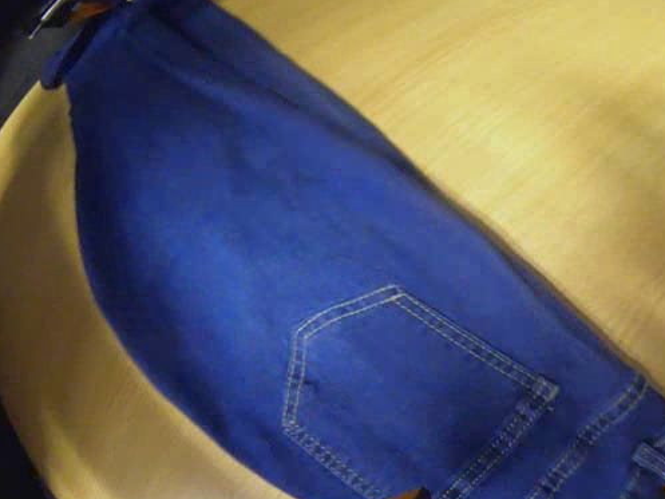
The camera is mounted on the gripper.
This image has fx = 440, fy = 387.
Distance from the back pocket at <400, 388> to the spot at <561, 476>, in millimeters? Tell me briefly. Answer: Somewhere around 102 millimetres.
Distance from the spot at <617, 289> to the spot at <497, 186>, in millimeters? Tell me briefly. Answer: Somewhere around 101 millimetres.
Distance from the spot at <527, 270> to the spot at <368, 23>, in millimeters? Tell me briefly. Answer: Somewhere around 272 millimetres.
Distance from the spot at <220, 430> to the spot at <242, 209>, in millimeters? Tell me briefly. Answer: Somewhere around 149 millimetres.
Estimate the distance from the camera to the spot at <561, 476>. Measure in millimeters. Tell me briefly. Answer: Roughly 170 millimetres.
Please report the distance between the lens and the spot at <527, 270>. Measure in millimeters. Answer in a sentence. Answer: The spot at <527, 270> sits about 216 millimetres away.
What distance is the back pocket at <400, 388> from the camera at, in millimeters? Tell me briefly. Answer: 210 millimetres.
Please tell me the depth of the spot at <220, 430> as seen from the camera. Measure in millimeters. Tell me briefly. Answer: 244 millimetres, roughly.
